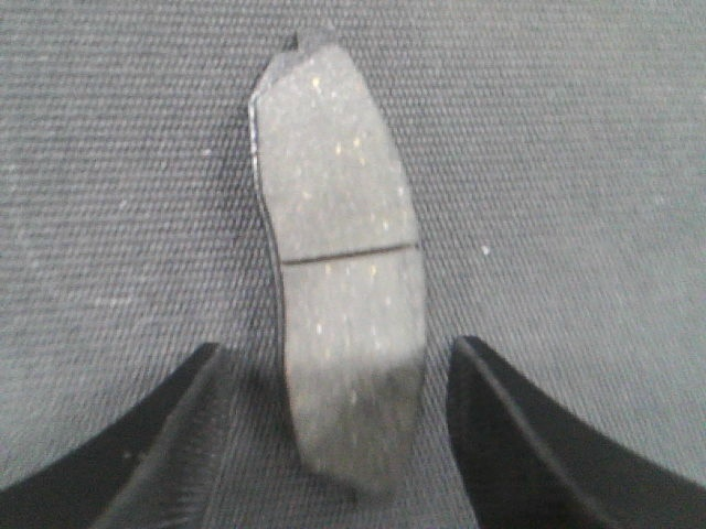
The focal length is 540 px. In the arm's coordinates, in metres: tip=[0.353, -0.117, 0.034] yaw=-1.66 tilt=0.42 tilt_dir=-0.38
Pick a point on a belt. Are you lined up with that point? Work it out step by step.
Belt: at (574, 165)
Going straight down, the gripper lands at: (329, 359)
Error right in the image: about 0.075 m
Error up in the image: about 0.055 m
Image right, in the arm's axes = (cos(yaw), sin(yaw)) = (cos(-1.66), sin(-1.66)) = (-0.089, -0.996)
Image up, in the arm's axes = (-sin(yaw), cos(yaw)) = (0.996, -0.089)
Move = error right * image right + error up * image up = 0.075 * (-0.089, -0.996) + 0.055 * (0.996, -0.089) = (0.048, -0.080) m
Goal = tip + move = (0.353, -0.117) + (0.048, -0.080) = (0.401, -0.197) m
Distance to move = sqrt(0.048^2 + (-0.080)^2) = 0.093 m
Lined up (within 0.02 m)? 0.093 >= 0.02, so no
